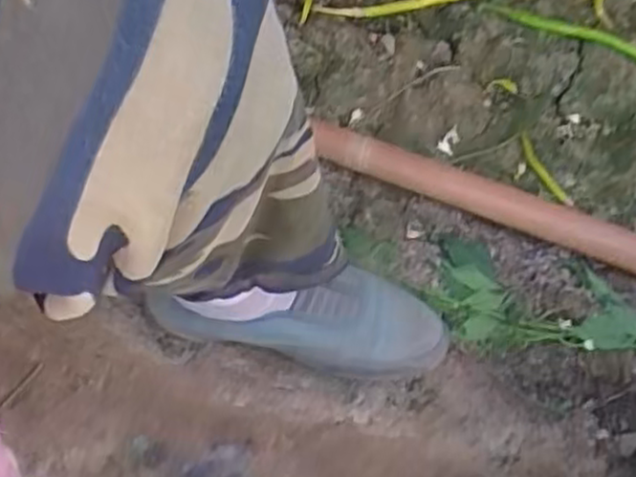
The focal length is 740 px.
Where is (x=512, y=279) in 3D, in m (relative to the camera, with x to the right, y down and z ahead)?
(0.167, 0.035, 0.636)

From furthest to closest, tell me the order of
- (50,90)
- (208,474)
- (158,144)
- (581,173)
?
(581,173) → (208,474) → (158,144) → (50,90)

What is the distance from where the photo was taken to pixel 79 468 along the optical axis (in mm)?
522

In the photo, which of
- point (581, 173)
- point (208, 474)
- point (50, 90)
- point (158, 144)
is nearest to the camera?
point (50, 90)

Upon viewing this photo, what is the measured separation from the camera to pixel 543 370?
0.60m

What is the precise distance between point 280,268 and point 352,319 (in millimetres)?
129

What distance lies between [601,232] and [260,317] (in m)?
0.29

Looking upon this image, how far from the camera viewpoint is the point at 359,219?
2.152 feet

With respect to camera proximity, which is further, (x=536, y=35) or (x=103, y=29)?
(x=536, y=35)

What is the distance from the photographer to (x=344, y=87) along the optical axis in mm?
708

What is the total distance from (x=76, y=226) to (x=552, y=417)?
0.47 m

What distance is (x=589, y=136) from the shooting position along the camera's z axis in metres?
0.69

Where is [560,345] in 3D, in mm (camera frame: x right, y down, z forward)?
(201, 89, 612)

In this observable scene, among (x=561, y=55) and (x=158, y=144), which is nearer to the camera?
(x=158, y=144)

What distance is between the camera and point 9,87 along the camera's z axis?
151 mm

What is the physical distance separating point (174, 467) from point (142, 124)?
0.41m

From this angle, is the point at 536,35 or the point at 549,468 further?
the point at 536,35

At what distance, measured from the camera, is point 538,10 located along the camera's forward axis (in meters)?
0.72

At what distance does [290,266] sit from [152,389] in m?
0.18

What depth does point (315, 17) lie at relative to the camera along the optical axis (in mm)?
728

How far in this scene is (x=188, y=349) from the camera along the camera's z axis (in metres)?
0.58

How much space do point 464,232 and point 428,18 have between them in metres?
0.23

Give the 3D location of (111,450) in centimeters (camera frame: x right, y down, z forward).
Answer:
(-14.7, 15.1, 52.8)
